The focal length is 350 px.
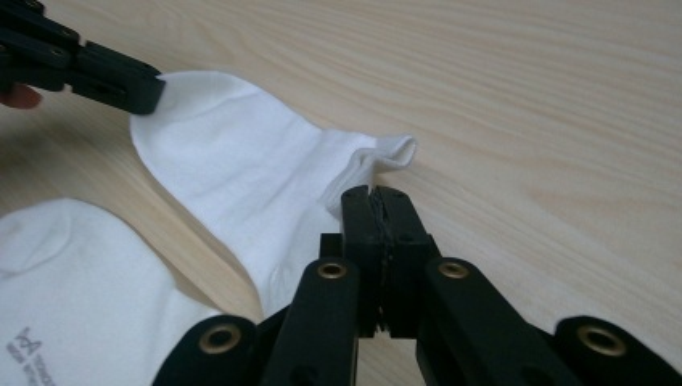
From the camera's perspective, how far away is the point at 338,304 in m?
0.061

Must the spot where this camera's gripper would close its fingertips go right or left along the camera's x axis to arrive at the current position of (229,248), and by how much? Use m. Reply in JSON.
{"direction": "left", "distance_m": 0.060}

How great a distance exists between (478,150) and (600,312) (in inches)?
3.38

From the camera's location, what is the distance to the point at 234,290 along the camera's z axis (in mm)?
153

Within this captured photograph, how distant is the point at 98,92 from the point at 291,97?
101 millimetres

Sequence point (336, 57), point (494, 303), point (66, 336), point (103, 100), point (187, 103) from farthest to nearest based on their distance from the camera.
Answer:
1. point (336, 57)
2. point (187, 103)
3. point (103, 100)
4. point (66, 336)
5. point (494, 303)

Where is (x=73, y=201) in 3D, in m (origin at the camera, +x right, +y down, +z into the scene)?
(-0.145, 0.005, 0.188)

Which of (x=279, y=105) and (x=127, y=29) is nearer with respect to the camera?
(x=279, y=105)

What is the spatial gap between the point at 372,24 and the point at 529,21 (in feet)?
0.336

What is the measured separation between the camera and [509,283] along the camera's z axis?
14.1 cm

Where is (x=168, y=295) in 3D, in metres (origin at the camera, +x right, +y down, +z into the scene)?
(-0.076, 0.046, 0.154)

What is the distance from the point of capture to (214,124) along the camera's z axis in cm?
20.0

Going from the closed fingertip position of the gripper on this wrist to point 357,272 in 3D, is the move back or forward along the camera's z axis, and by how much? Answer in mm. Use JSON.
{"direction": "back", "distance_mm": 42}

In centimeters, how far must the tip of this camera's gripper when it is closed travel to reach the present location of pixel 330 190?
4.9

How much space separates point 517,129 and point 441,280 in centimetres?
14.4

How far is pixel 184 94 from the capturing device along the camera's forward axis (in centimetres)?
20.0

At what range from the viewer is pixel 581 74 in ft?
0.643

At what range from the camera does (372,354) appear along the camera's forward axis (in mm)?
133

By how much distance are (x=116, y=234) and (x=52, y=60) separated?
0.279ft

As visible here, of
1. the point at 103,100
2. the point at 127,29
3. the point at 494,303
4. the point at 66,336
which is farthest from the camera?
the point at 127,29

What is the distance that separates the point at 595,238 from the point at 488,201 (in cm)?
4.5

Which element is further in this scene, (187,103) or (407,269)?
(187,103)

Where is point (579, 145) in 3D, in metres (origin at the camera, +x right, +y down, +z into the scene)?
(0.118, -0.023, 0.171)

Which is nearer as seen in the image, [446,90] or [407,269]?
[407,269]

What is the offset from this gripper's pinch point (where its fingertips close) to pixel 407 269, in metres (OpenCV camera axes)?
(0.006, 0.010, -0.037)

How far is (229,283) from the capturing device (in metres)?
0.155

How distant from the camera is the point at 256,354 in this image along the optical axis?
0.057m
